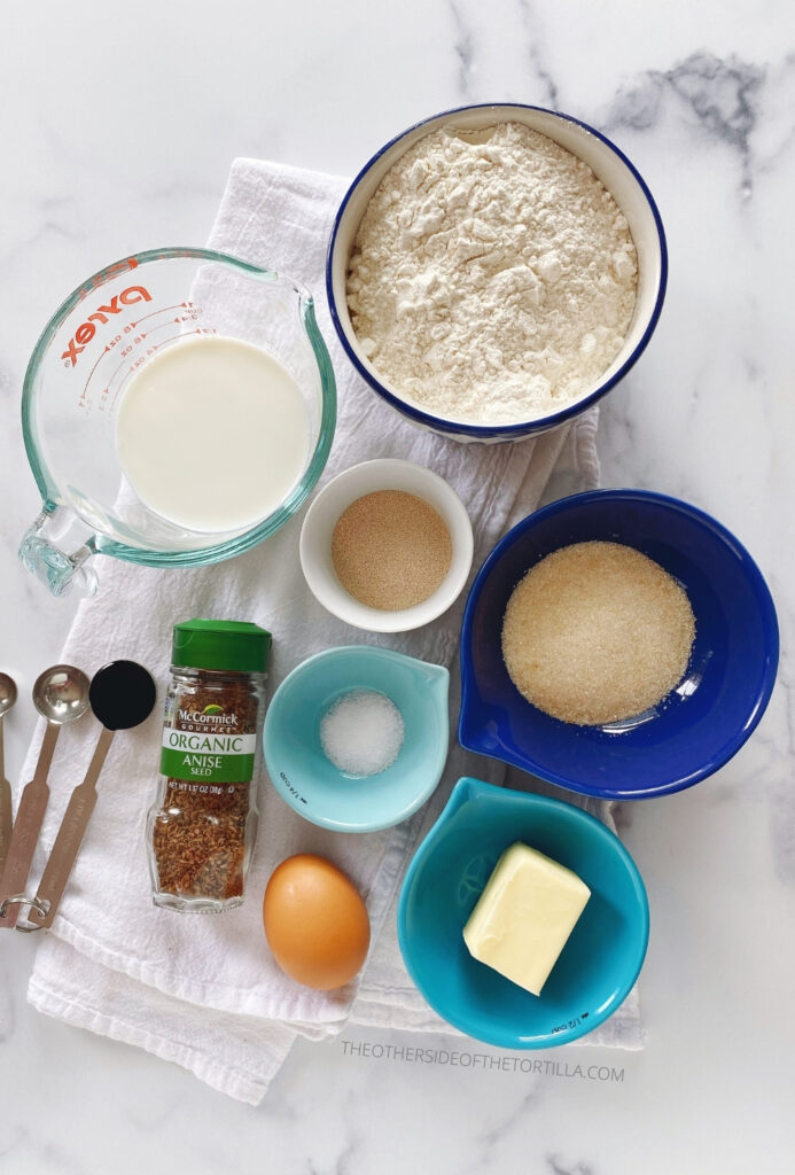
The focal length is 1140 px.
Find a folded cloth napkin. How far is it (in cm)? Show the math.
Pixel: (135, 619)
Endpoints: (178, 1063), (340, 181)
Size in pixels = √((340 - 178)² + (1063 - 181)²) = 897 px
Physical size ≈ 37.5 cm
Depth = focal length · physical size / size in pixels = 1140 · 37.5 / 897 = 47.7 cm
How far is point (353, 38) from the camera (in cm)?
48.6
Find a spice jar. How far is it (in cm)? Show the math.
Pixel: (208, 768)
Endpoints: (194, 909), (221, 622)
Size in pixels = √((221 - 194)² + (909 - 622)²) = 288 px
Physical size ≈ 11.5 cm
Depth = focal length · physical size / size in pixels = 1140 · 11.5 / 288 = 45.5 cm
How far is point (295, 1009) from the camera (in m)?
0.471
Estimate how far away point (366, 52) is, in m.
0.486
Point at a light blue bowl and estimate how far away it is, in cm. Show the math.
Pixel: (459, 891)
Endpoints: (452, 792), (589, 1032)
Size in pixels = √((589 - 452)² + (1032 - 792)²) = 276 px
Physical size ≈ 11.0 cm
Depth = focal length · physical size / size in pixels = 1140 · 11.0 / 276 = 45.4 cm
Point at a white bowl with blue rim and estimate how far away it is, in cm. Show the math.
Pixel: (608, 178)
Endpoints: (334, 324), (653, 203)
Size in pixels = √((653 - 334)² + (324 - 203)²) = 341 px
Physical size ≈ 12.2 cm
Depth = focal length · physical size / size in pixels = 1140 · 12.2 / 341 = 40.8 cm
